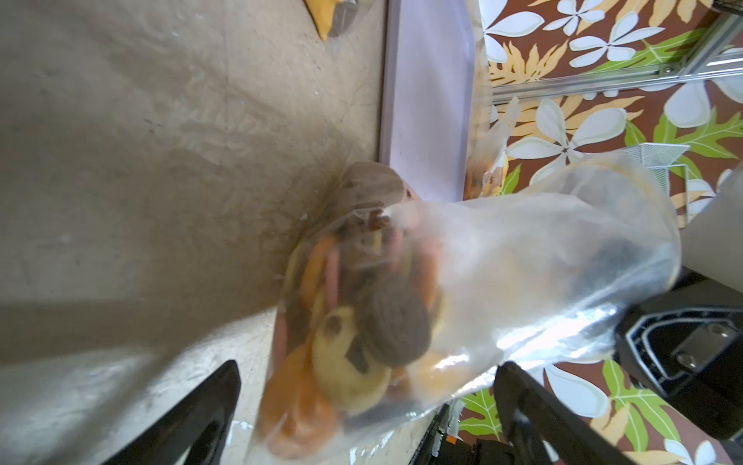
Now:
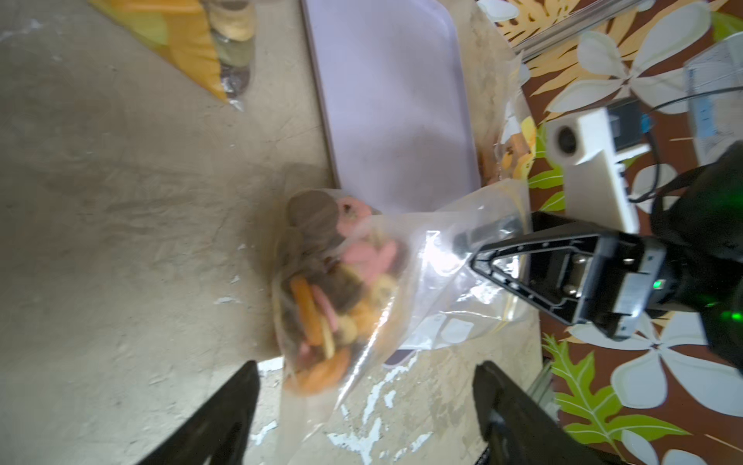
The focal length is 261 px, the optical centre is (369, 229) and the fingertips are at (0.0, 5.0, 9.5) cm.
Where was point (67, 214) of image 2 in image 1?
[132, 115]
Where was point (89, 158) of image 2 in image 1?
[177, 45]
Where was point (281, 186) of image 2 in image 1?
[345, 157]
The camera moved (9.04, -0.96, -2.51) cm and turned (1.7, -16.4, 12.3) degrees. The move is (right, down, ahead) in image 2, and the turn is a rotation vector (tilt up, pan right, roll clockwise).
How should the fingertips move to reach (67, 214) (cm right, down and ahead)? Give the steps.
Same point in image 1: (132, 115)
Lens distortion: small
With the camera's turn undone = (132, 115) rotated by (-1.7, 16.4, -12.3) degrees = (230, 180)
Parallax in x = 230 - 67 = 163 px
Pixels from centre = 230 - 369 = -139 px
Depth = (focal length · move right - pixels from centre · move ahead) / parallax = (261 · 9.04 - (-139) · (-2.51)) / 163 = (2359.44 - 348.89) / 163 = 2010.55 / 163 = 12.3 cm
Right of the camera = (x - centre x) · depth / focal length = (67 - 369) · 12.3 / 261 = -14.2 cm
Down from the camera = (y - centre y) · depth / focal length = (214 - 229) · 12.3 / 261 = -0.7 cm
From the fingertips = (right, down, depth) - fingertips = (-14.2, -0.7, 12.3) - (0.0, 5.0, 9.5) = (-14.2, -5.7, 2.8) cm
Between the fingers? no
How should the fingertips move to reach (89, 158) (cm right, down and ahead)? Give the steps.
Same point in image 1: (177, 45)
Lens distortion: small
With the camera's turn undone = (177, 45) rotated by (-1.7, 16.4, -12.3) degrees = (250, 114)
Parallax in x = 250 - 89 = 161 px
Pixels from centre = 250 - 369 = -119 px
Depth = (focal length · move right - pixels from centre · move ahead) / parallax = (261 · 9.04 - (-119) · (-2.51)) / 161 = (2359.44 - 298.69) / 161 = 2060.75 / 161 = 12.8 cm
Right of the camera ≈ -13.8 cm
Down from the camera ≈ -3.3 cm
From the fingertips = (right, down, depth) - fingertips = (-13.8, -3.3, 12.8) - (0.0, 5.0, 9.5) = (-13.8, -8.3, 3.3) cm
Between the fingers? no
